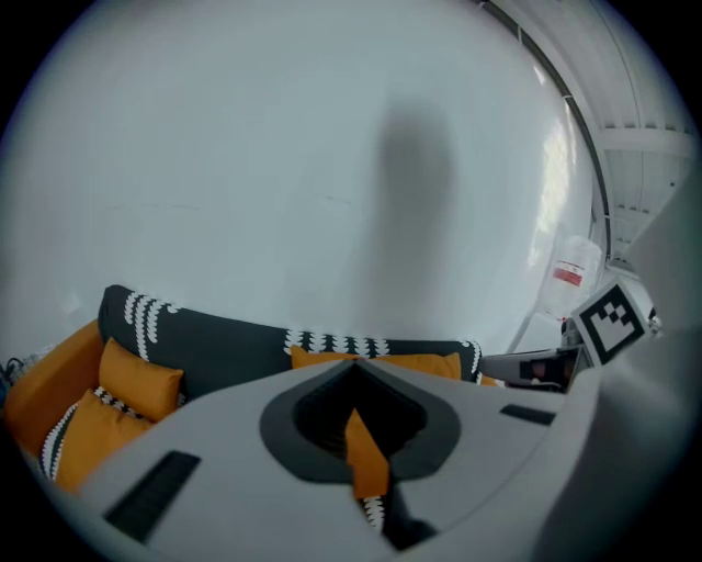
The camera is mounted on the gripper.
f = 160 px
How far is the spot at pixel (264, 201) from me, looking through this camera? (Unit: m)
0.316m
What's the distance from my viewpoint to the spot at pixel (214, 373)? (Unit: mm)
327mm
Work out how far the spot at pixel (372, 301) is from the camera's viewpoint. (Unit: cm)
43.2cm
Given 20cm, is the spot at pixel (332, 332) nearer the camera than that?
No
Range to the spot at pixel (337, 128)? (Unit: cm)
28.9cm
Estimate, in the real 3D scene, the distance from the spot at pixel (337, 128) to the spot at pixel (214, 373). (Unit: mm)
668mm
